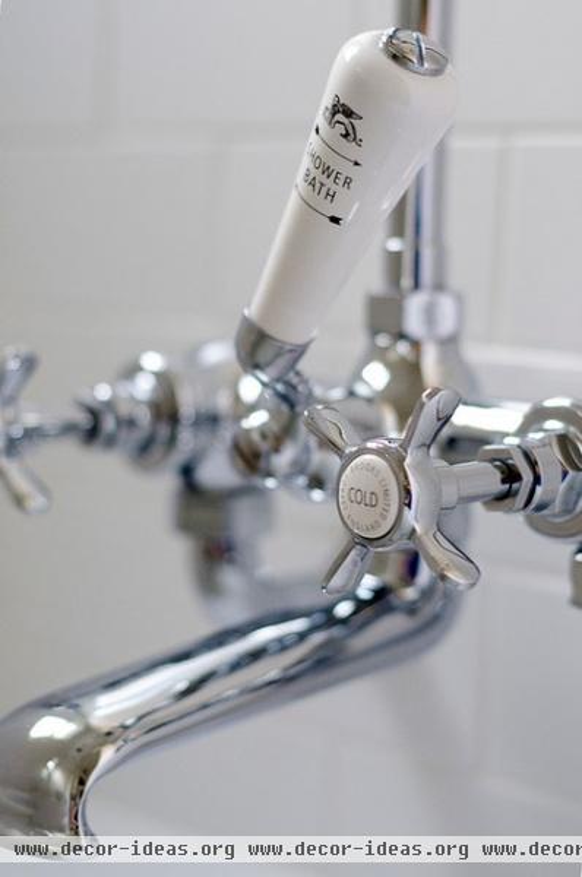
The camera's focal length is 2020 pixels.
Which is closer: pixel (345, 86), pixel (160, 453)? Pixel (345, 86)
Which is closer: the white ceramic index button located at (369, 496), pixel (509, 268)? The white ceramic index button located at (369, 496)
Which is closer: pixel (388, 303), the porcelain shower diverter lever located at (345, 186)? The porcelain shower diverter lever located at (345, 186)
Let me check the distance from the white ceramic index button located at (369, 496) to the porcelain shower diverter lever located at (345, 186). 9.1 cm
What's the 3D distance pixel (160, 453) to pixel (345, 86)? 26.9 cm
